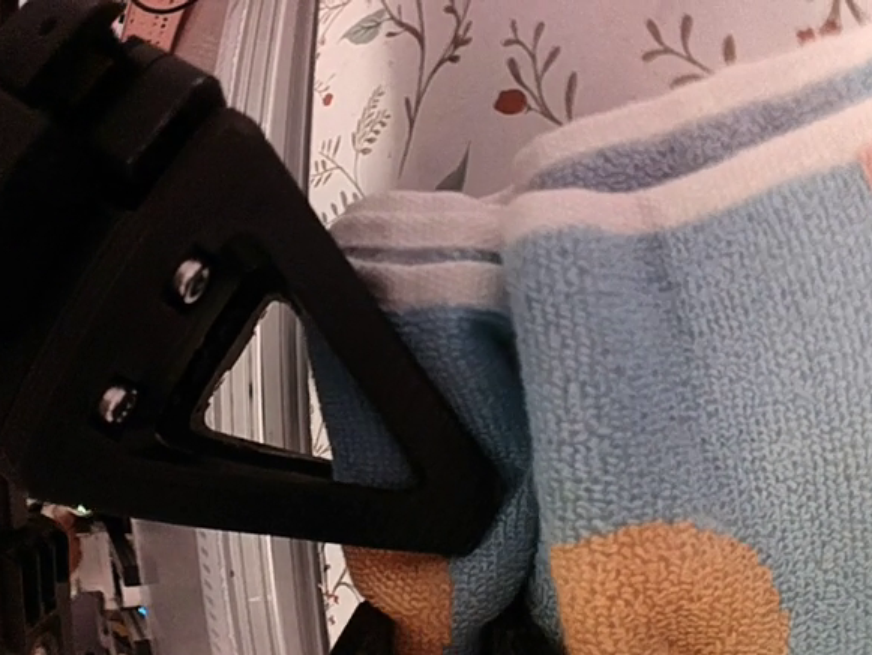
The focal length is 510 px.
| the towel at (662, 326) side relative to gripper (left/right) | right |
